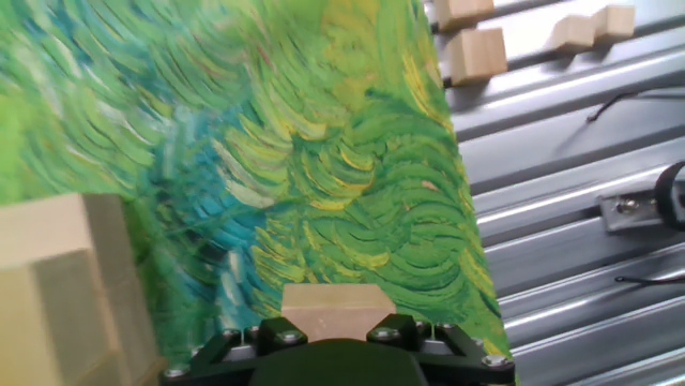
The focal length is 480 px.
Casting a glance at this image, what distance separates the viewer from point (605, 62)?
417 mm

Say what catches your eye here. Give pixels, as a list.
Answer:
- held block (337, 306)
